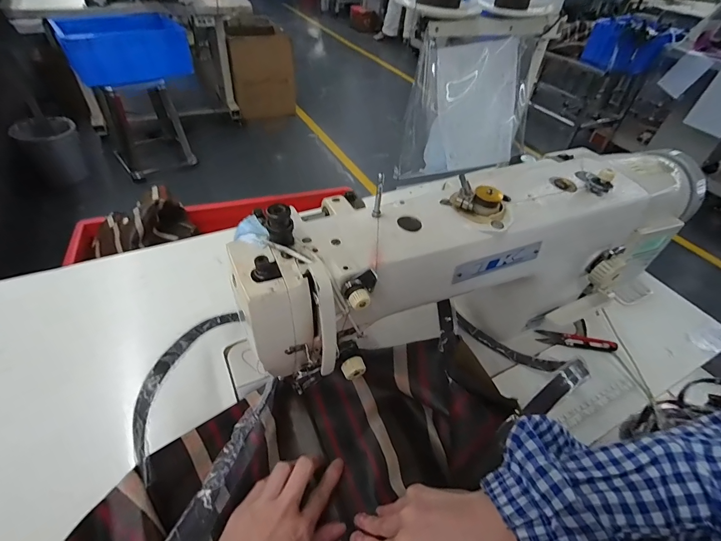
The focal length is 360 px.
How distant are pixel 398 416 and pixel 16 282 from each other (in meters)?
0.535

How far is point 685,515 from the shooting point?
0.755ft

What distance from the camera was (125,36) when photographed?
5.626 ft

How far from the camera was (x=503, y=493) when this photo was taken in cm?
25.1

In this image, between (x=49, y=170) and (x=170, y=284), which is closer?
(x=170, y=284)

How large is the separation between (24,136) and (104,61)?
563 mm

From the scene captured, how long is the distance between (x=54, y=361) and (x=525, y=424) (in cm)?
59.8

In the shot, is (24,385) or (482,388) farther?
(24,385)

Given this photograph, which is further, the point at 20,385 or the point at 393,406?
the point at 20,385

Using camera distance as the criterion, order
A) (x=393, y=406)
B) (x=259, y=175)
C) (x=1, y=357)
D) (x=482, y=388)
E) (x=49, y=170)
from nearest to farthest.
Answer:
(x=482, y=388) < (x=393, y=406) < (x=1, y=357) < (x=49, y=170) < (x=259, y=175)

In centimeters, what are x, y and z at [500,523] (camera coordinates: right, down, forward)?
(9.4, 17.0, 24.0)

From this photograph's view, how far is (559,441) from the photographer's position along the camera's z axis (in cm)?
29.7

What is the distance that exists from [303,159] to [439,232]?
2357mm

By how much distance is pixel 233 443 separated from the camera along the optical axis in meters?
0.335

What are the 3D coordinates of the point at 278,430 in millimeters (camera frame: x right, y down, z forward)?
(-87, 171, 382)

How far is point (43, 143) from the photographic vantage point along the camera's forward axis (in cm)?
179.7

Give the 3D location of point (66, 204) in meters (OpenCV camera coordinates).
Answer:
(-1.516, -0.343, 1.844)

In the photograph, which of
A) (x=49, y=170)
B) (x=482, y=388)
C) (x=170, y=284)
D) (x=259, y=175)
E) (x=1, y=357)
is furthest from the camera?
(x=259, y=175)

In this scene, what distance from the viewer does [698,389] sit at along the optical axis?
29.61 inches

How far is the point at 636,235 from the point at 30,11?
110.76 inches

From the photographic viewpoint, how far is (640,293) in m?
0.589

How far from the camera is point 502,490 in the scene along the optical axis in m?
0.252

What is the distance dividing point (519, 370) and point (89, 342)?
0.624 metres
